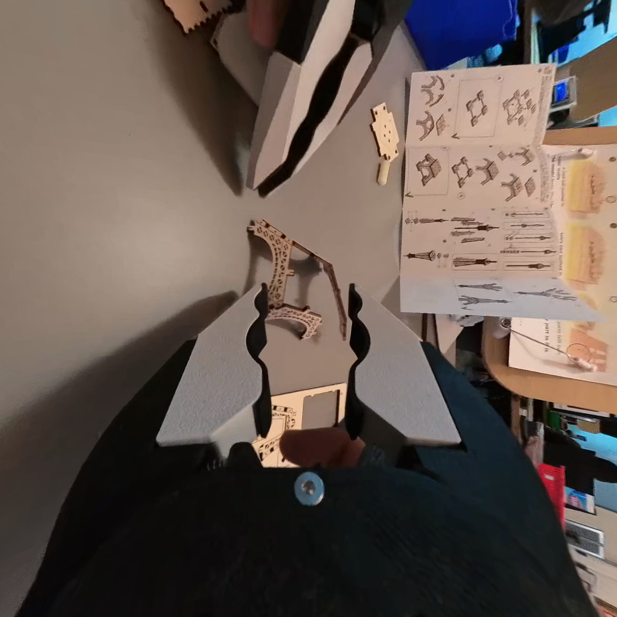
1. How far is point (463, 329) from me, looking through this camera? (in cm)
In camera coordinates, point (463, 329) has a depth of 56.4 centimetres.
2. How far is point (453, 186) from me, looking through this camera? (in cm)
In camera coordinates, point (453, 186) has a depth of 31.9 centimetres.
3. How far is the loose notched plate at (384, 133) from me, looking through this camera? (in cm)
In camera coordinates, the loose notched plate at (384, 133) has a depth of 29.2 centimetres.
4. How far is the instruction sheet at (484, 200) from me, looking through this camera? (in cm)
In camera coordinates, the instruction sheet at (484, 200) has a depth of 31.3 centimetres.
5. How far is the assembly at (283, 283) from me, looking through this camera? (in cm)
In camera coordinates, the assembly at (283, 283) has a depth of 16.4 centimetres.
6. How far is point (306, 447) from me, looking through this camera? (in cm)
In camera coordinates, point (306, 447) has a depth of 9.9 centimetres.
